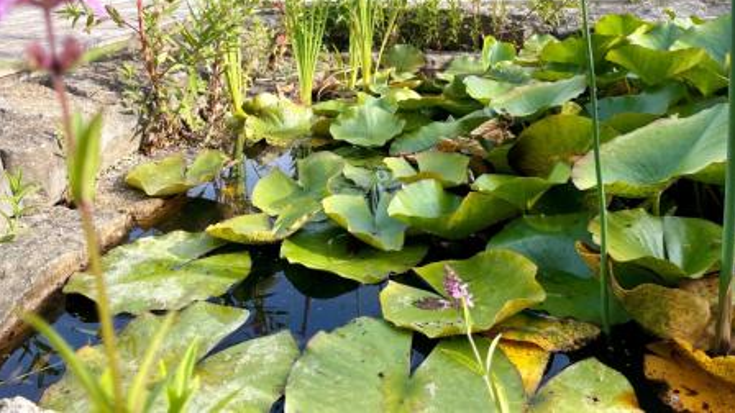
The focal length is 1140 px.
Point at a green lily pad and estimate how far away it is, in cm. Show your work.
Location: (164, 272)
Edge pixels: (64, 289), (250, 261)
Span in pixels = sqrt((250 - 64)**2 + (289 - 261)**2) = 188 px
Real span ~ 22.0 cm
Distance = focal length * real span / span in pixels = 1140 * 22.0 / 188 = 133.4 cm
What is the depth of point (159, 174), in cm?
163.8
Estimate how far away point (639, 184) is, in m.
1.21
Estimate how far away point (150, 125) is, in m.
1.80
